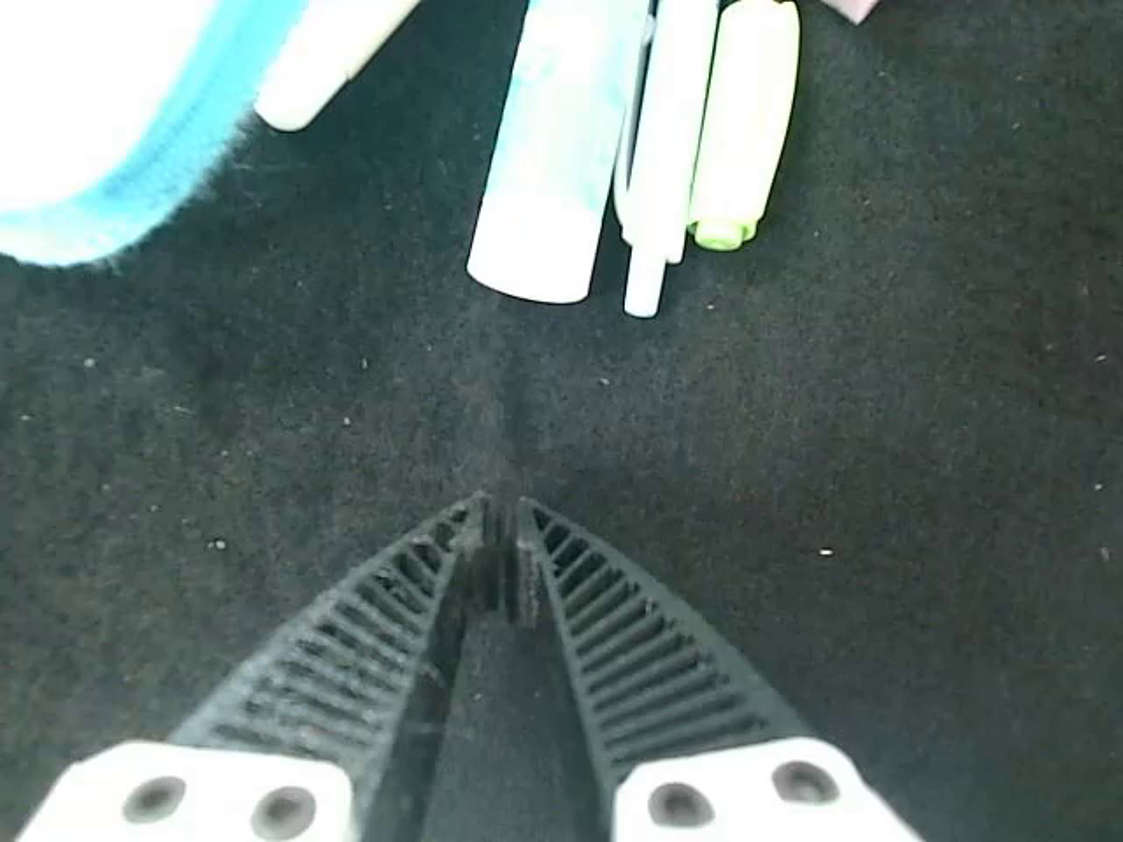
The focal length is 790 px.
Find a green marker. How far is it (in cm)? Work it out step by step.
Pixel: (758, 35)
Opposite edges: (706, 118), (785, 131)
Size in pixels = √((785 - 706)² + (131 - 118)²) = 80 px
Real size ≈ 1.4 cm
Distance = focal length · real size / size in pixels = 790 · 1.4 / 80 = 13.8 cm
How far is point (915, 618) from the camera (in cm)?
13.8
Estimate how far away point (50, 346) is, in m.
0.15
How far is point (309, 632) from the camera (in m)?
0.10
